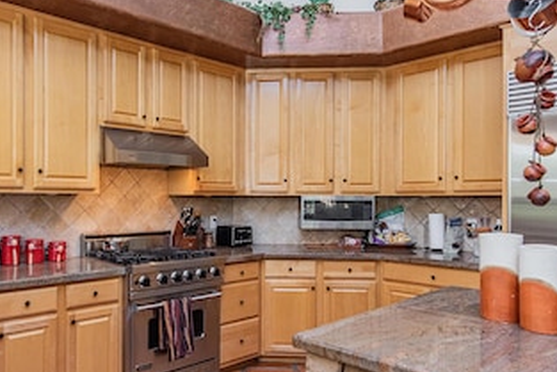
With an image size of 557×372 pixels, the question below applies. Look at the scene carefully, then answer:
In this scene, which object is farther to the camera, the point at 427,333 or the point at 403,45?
the point at 403,45

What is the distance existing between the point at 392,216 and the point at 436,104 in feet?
3.26

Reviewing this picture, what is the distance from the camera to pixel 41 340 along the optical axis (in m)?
2.46

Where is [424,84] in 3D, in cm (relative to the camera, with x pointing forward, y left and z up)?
(396, -109, 78)

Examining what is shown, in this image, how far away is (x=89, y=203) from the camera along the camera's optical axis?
3.35 m

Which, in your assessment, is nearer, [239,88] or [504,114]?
[504,114]

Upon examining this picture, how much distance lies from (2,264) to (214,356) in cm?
156

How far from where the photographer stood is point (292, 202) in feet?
14.6

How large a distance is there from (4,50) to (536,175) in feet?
8.66

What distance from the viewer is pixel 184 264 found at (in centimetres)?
318

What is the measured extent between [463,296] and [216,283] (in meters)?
1.70

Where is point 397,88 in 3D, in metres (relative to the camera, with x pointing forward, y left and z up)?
(4.11, -0.92, 0.78)

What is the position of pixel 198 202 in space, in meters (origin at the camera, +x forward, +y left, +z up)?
(4.20, 0.72, -0.14)

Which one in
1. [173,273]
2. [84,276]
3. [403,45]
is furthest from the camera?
[403,45]

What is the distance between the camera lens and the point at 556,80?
3.11 metres

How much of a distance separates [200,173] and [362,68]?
1.60m

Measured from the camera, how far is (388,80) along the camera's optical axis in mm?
4160

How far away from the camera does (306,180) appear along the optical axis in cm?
410

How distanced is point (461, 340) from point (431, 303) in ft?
1.75

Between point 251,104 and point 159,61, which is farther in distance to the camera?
point 251,104

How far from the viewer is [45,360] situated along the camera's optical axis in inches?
97.4

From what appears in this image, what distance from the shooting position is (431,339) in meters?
1.60

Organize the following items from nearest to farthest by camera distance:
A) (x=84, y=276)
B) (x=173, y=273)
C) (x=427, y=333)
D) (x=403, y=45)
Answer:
(x=427, y=333) < (x=84, y=276) < (x=173, y=273) < (x=403, y=45)
